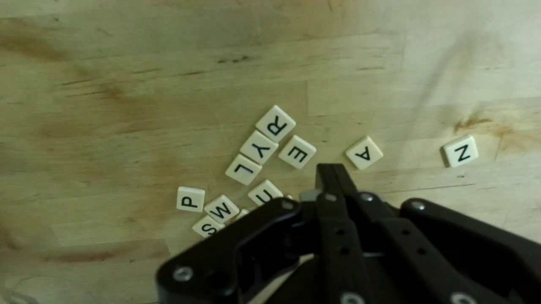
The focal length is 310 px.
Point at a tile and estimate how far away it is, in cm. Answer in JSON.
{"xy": [364, 153], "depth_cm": 20.8}
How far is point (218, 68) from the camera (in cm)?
17.9
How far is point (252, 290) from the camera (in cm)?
10.3
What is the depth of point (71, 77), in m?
0.179
